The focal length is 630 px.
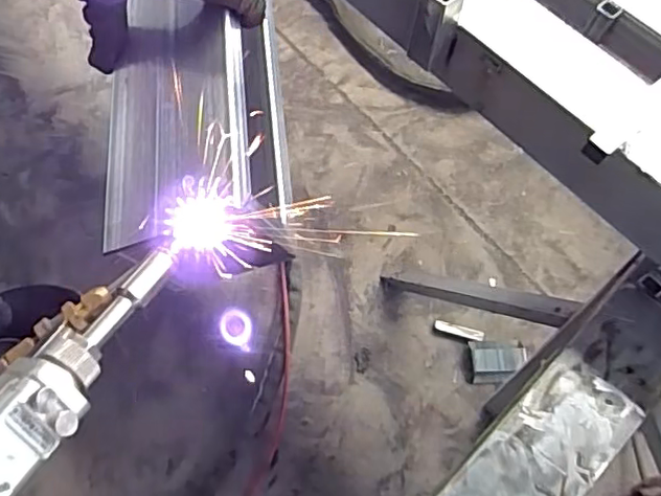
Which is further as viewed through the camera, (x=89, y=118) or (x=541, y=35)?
(x=89, y=118)

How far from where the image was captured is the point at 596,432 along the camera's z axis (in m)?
0.520

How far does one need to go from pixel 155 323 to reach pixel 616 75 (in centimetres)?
91.0

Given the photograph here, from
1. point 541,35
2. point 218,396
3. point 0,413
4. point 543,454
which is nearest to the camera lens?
point 0,413

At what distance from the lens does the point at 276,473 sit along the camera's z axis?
3.600 ft

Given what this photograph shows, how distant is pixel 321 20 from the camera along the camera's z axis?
4.924 feet

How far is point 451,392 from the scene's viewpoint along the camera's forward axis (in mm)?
1165

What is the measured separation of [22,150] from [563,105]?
118.9cm

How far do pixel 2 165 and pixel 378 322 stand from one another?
866 millimetres

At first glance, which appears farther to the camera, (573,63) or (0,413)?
(573,63)

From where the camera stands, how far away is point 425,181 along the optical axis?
4.448 feet

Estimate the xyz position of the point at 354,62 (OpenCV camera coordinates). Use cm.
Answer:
(5.4, -43.6, 146.6)

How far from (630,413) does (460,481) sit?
0.498ft

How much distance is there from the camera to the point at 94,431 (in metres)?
1.111

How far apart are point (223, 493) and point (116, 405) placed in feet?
0.817

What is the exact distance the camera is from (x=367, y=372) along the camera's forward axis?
118.1 centimetres

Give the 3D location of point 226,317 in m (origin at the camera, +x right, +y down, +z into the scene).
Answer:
(-0.198, 0.131, 1.193)

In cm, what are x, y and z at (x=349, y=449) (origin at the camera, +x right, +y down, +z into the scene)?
(3.2, 35.2, 112.5)

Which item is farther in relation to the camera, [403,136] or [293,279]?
[403,136]

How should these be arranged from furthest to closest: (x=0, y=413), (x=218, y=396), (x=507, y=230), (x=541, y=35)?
(x=507, y=230) → (x=218, y=396) → (x=541, y=35) → (x=0, y=413)

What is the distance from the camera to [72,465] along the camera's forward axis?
1.092 metres

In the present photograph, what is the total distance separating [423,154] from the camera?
4.528ft

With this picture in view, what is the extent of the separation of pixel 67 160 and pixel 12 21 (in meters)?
0.430
